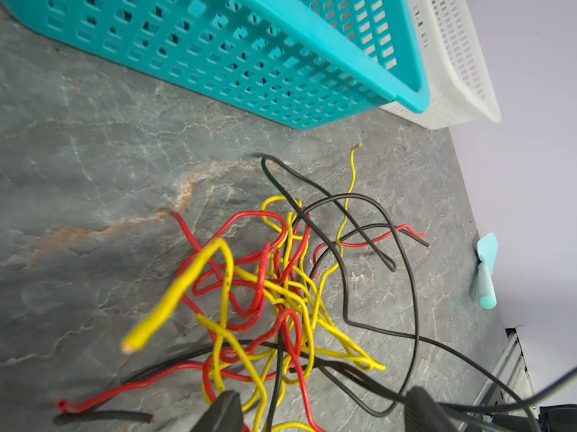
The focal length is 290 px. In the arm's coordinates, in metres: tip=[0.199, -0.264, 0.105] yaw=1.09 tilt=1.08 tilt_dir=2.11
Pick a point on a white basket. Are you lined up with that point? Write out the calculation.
White basket: at (464, 101)
Spot straight below the gripper: (195, 394)
Error right in the picture ≈ 0.237 m
Error up in the picture ≈ 0.293 m
Picture right, in the arm's axes = (cos(yaw), sin(yaw)) = (cos(1.09), sin(1.09)) = (0.462, 0.887)
Picture up, in the arm's axes = (-sin(yaw), cos(yaw)) = (-0.887, 0.462)
Move = error right · picture right + error up · picture up = 0.237 · (0.462, 0.887) + 0.293 · (-0.887, 0.462) = (-0.150, 0.346) m
Goal = tip + move = (0.199, -0.264) + (-0.150, 0.346) = (0.049, 0.082) m
Length of the move = √((-0.150)² + 0.346²) = 0.377 m
Lined up (within 0.02 m)? 0.377 ≥ 0.02, so no
